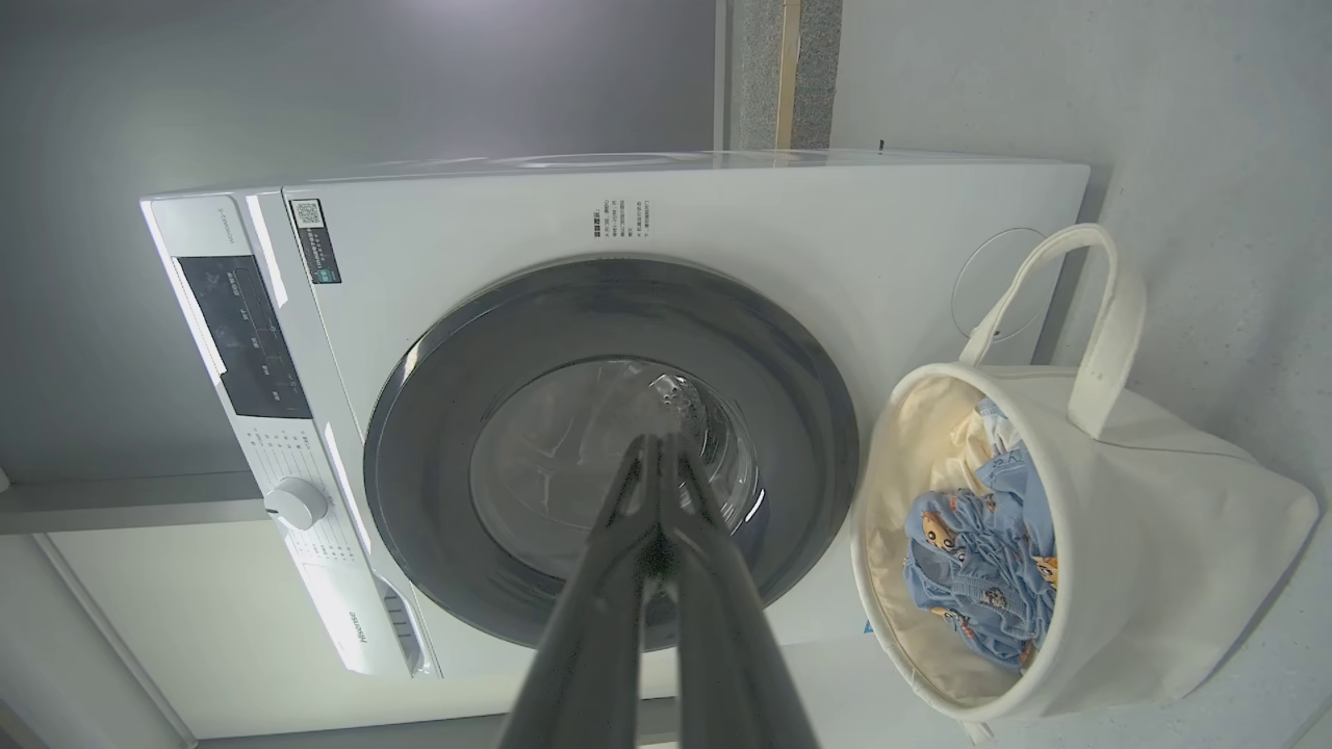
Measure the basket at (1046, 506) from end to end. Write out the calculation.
Real size ~ 32.8 cm
Edges: (933, 363), (1192, 691)
Size in pixels = sqrt((1192 - 933)**2 + (691 - 363)**2) = 418 px
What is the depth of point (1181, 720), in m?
0.402
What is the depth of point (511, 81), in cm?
121.5
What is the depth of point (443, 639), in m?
0.587
